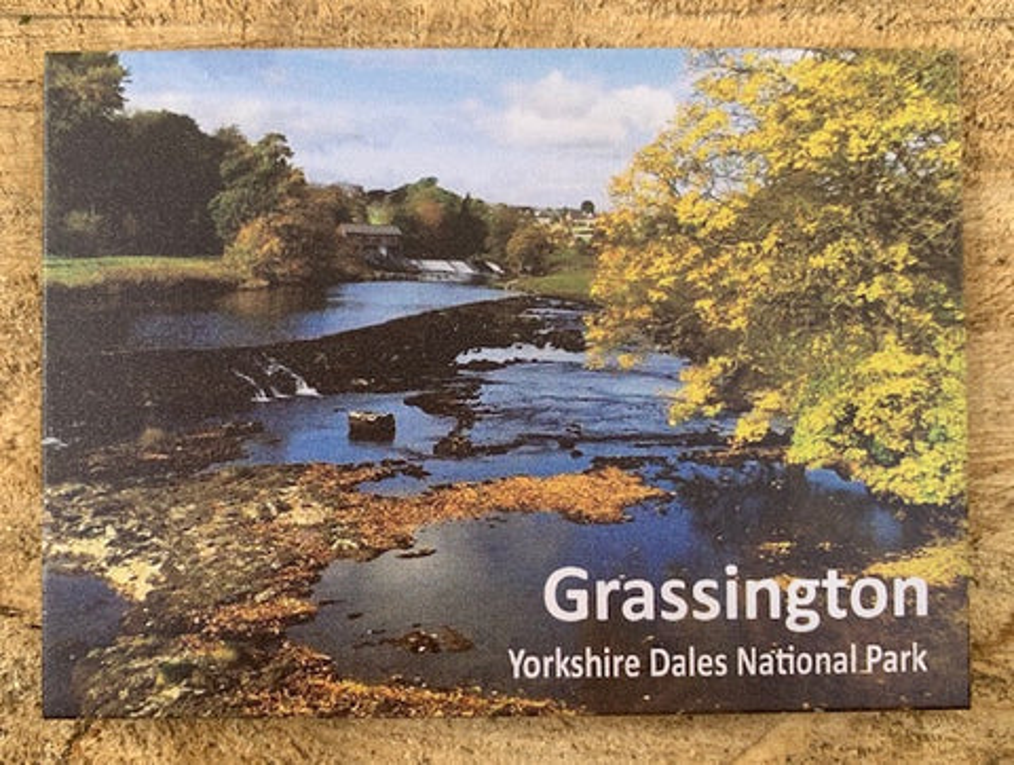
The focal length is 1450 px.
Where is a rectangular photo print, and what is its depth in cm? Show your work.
Location: (505, 385)
Edge pixels: (49, 392), (962, 379)
Span in the image = sqrt((962 - 49)^2 + (392 - 379)^2) = 913 px
Real span: about 8.9 cm
Distance = focal length * real span / span in the image = 1450 * 8.9 / 913 = 14.1 cm
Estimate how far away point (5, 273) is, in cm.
14.1
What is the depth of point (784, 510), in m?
0.141
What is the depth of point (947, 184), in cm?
14.1
